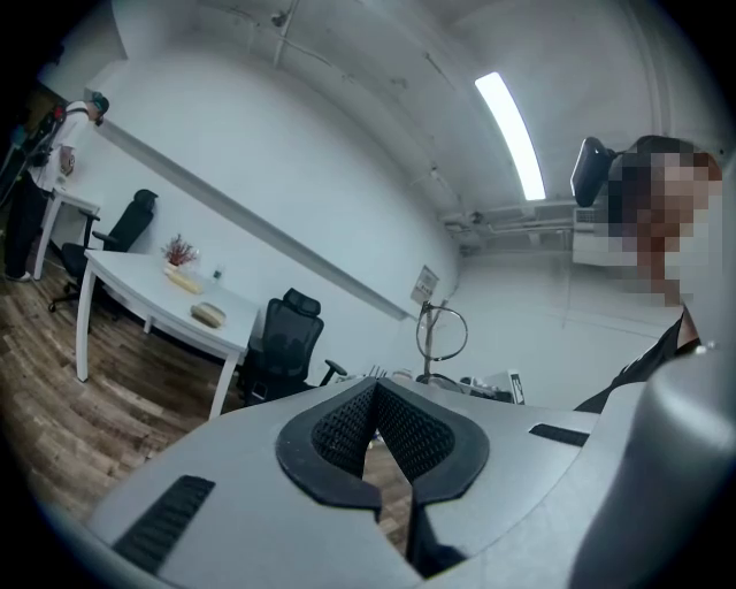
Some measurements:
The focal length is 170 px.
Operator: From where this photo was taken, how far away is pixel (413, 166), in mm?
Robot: 1912 mm
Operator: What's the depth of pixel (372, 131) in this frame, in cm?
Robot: 165.4 cm
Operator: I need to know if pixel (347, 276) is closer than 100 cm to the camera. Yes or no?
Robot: no
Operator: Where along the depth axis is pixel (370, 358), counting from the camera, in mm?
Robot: 2336 mm
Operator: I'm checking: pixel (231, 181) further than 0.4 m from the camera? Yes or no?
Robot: yes
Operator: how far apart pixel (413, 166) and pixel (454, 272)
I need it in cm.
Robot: 187.1 cm
